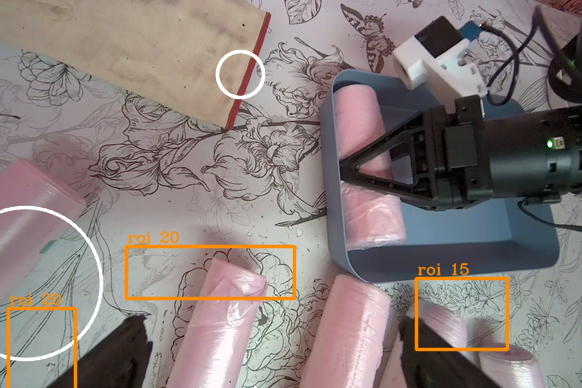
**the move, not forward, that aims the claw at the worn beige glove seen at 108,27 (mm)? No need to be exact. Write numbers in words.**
Left one hundred thirty-seven millimetres / up ninety-eight millimetres

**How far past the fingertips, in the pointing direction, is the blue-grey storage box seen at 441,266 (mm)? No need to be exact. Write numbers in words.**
One hundred thirty-seven millimetres

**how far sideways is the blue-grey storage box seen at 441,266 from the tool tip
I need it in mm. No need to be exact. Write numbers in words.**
Right one hundred sixty-five millimetres

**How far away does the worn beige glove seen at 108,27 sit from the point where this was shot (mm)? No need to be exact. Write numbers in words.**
Two hundred seventeen millimetres

